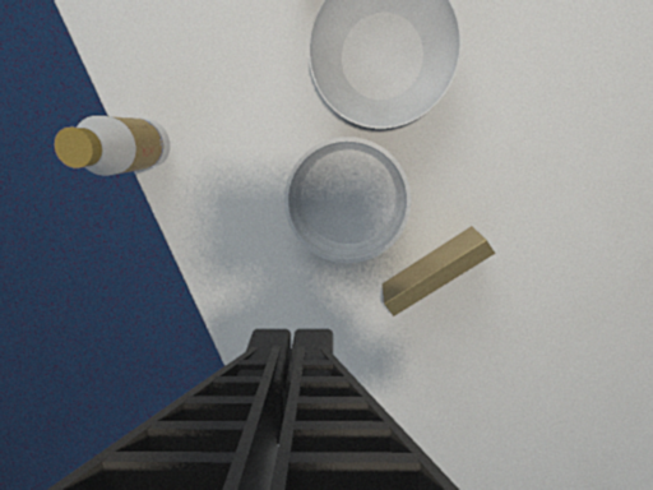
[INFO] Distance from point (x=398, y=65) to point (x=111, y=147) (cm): 25.6
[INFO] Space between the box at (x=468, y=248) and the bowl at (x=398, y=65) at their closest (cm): 11.9
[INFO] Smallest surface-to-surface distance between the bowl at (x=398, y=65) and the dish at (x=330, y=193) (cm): 1.4
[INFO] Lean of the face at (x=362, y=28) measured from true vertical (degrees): 89
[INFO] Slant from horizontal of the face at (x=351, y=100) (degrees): 48
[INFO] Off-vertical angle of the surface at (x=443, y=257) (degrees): 0
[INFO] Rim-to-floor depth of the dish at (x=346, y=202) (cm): 2.6
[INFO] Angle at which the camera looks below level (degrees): 74
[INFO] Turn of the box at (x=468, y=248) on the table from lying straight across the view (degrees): 36
